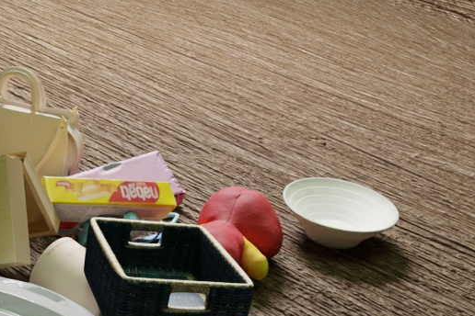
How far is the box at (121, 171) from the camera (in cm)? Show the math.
Endpoints: (70, 228), (184, 197)
Actual span: about 17.8 cm
Span in the image = sqrt((184 - 70)^2 + (228 - 197)^2) = 118 px
Focal length: about 840 px
Distance from the camera = focal length * actual span / span in the image = 840 * 17.8 / 118 = 126.7 cm
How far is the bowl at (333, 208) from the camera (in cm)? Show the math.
Endpoints: (282, 196), (399, 219)
Actual span: about 18.3 cm
Span in the image = sqrt((399 - 282)^2 + (219 - 196)^2) = 119 px
Distance from the camera = focal length * actual span / span in the image = 840 * 18.3 / 119 = 129.2 cm
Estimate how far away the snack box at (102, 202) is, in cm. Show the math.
Endpoints: (52, 203), (176, 203)
Actual span: about 16.9 cm
Span in the image = 176 - 52 = 124 px
Distance from the camera = focal length * actual span / span in the image = 840 * 16.9 / 124 = 114.5 cm
